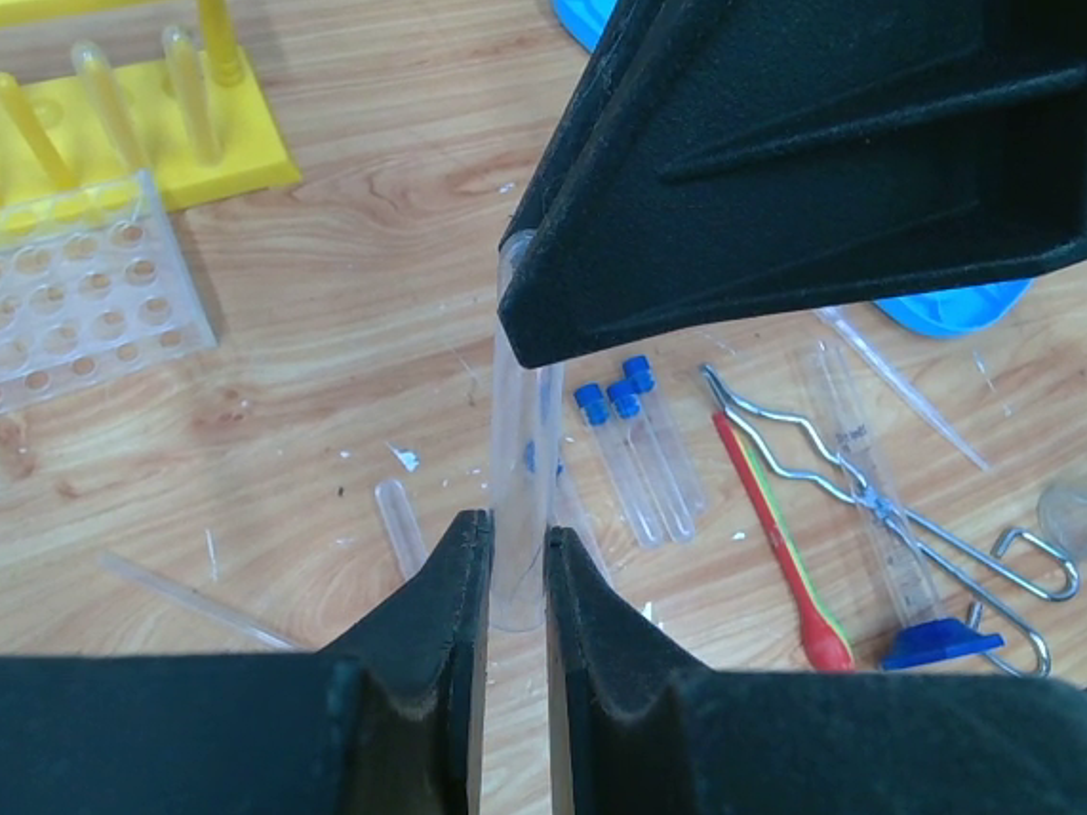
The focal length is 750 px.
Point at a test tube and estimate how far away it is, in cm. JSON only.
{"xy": [636, 370], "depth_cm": 37.1}
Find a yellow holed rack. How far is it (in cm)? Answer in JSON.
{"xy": [183, 117], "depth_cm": 32.6}
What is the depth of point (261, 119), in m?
0.37
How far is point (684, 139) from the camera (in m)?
0.10
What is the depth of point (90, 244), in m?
0.34
